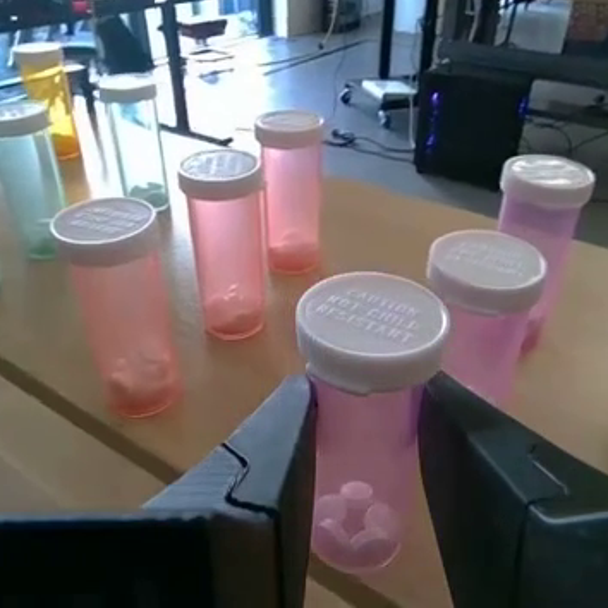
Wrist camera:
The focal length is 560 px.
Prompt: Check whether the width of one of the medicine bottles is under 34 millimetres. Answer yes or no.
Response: yes

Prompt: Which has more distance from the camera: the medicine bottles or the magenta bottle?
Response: the medicine bottles

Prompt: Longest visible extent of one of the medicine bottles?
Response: about 65 millimetres

